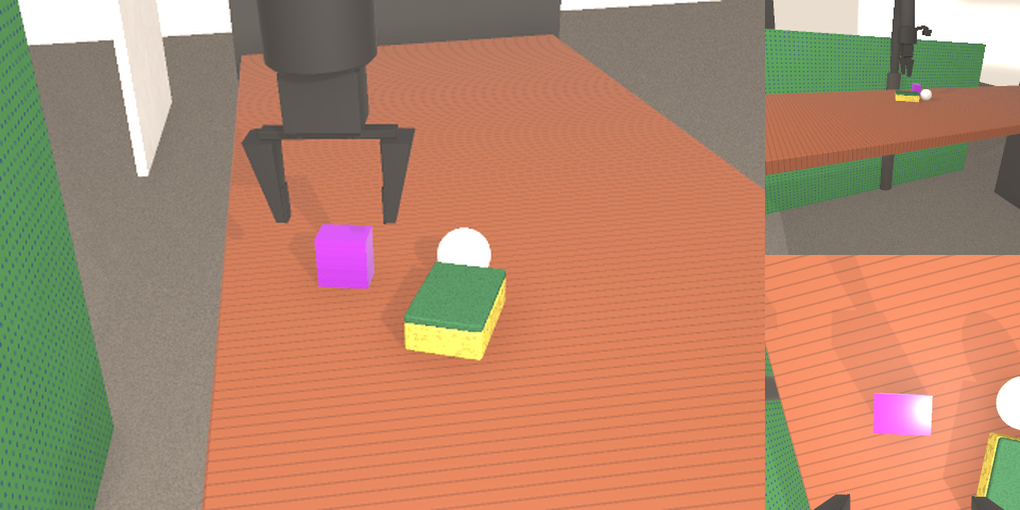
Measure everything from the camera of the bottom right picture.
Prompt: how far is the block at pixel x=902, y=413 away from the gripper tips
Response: 6.1 centimetres in a straight line.

